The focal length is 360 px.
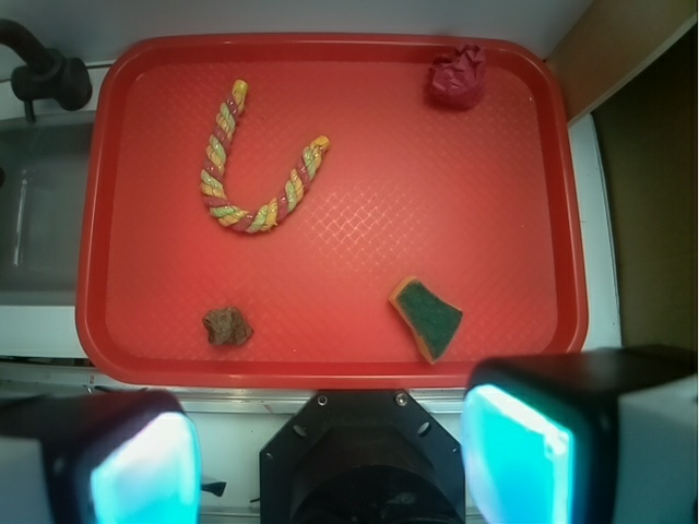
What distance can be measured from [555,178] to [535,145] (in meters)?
0.034

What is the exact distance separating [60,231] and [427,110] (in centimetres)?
33.1

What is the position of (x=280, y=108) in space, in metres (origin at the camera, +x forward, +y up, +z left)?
(0.303, 0.135, 0.044)

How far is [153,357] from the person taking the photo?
28.2 centimetres

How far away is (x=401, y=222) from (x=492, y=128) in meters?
0.118

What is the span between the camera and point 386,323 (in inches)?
11.24

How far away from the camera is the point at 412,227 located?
0.294 meters

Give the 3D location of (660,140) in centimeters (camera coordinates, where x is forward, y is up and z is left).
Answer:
(25.1, 9.8, -25.3)

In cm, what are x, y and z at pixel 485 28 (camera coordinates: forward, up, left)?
(30.1, 21.0, -13.5)

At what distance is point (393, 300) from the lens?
0.888 ft

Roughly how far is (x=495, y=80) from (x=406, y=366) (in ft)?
0.864

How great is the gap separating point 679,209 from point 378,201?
8.86 inches

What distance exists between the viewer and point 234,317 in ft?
0.864

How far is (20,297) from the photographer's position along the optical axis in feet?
0.946

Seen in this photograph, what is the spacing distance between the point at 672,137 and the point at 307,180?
277mm

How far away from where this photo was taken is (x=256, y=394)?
0.903 feet

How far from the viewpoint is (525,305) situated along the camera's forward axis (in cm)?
28.9

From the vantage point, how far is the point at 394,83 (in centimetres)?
30.8
